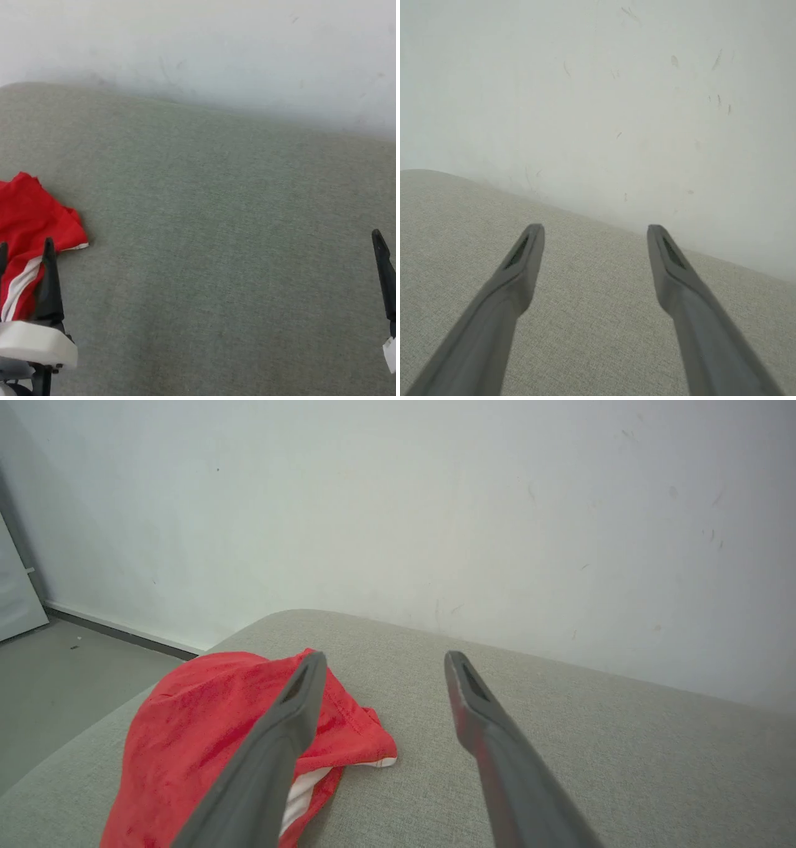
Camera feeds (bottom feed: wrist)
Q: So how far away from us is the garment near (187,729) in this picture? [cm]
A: ~23.3 centimeters
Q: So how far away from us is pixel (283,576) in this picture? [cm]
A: ~72.6 centimeters
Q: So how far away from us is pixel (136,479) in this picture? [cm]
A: ~73.5 centimeters
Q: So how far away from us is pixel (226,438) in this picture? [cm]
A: ~61.5 centimeters
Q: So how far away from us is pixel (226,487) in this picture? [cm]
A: ~66.4 centimeters
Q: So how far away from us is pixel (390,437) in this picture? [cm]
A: ~52.7 centimeters
